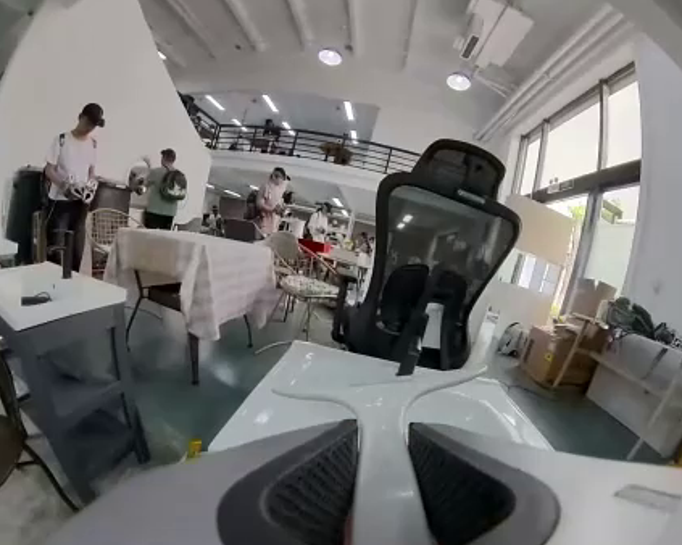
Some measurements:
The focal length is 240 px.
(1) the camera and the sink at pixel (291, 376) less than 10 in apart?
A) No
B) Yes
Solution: A
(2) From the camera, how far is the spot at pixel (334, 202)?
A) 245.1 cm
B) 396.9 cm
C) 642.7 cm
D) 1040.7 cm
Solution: C
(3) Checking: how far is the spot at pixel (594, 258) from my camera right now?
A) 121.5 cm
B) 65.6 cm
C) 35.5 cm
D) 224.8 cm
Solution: D
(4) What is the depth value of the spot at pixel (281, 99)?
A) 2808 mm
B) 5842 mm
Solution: B
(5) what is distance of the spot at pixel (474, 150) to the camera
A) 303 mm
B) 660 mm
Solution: B
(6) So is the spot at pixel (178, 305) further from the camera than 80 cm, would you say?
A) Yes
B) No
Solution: A
